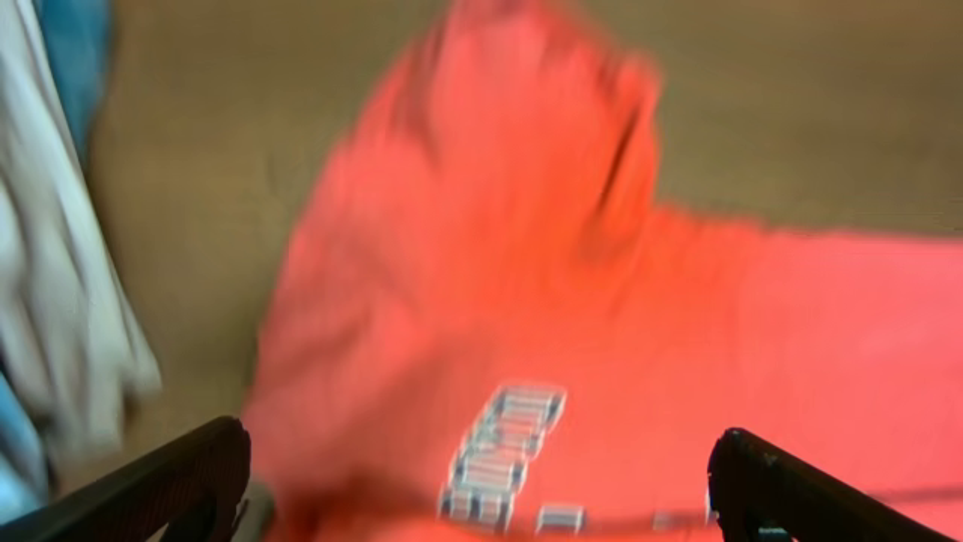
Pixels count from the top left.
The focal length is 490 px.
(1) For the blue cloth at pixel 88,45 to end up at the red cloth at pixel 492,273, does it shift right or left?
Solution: right
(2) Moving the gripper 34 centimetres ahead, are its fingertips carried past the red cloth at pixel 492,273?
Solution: yep
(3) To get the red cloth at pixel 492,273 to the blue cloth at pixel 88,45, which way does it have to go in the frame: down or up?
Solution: up
